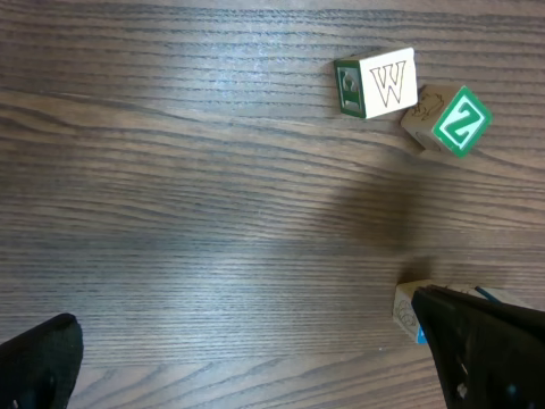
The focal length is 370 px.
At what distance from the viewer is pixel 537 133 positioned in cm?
26.1

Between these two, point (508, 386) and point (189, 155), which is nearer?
point (508, 386)

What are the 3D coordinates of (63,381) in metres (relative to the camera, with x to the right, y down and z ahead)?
(-0.047, 0.040, 0.082)

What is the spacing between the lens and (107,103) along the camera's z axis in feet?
0.590

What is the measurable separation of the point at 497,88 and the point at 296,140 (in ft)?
0.463

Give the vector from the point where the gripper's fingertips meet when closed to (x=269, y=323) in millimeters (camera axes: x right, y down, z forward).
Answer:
(0, 47, 155)

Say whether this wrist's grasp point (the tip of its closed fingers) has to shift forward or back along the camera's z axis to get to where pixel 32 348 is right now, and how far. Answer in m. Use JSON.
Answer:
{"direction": "back", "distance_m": 0.022}

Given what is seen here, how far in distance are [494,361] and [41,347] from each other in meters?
0.095

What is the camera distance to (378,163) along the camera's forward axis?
233 mm

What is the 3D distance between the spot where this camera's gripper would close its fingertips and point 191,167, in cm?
12.7

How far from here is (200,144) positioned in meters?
0.199

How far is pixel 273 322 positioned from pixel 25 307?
5.80 inches

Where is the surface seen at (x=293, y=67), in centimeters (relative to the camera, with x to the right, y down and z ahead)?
(1.1, -7.4, 20.0)

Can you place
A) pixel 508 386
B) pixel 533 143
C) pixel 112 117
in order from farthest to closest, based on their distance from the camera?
pixel 533 143, pixel 112 117, pixel 508 386

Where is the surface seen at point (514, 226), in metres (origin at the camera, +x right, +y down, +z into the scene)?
(0.187, 0.017, 0.285)

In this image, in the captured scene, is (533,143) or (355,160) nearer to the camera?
(355,160)

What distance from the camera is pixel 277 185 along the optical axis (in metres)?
0.219

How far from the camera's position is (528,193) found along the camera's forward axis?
0.910 ft

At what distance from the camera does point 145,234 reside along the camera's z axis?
207 mm

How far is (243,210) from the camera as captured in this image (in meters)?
0.218

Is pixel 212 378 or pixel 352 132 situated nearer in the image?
pixel 352 132

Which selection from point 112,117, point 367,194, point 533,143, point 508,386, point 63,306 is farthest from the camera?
point 533,143

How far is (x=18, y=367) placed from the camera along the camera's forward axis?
0.222 feet

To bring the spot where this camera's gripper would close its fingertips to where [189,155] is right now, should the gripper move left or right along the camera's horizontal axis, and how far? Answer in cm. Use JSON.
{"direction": "left", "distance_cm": 4.3}

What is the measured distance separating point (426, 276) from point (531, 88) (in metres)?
0.148

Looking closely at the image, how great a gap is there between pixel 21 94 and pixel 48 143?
0.080ft

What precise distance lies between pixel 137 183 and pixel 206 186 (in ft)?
0.119
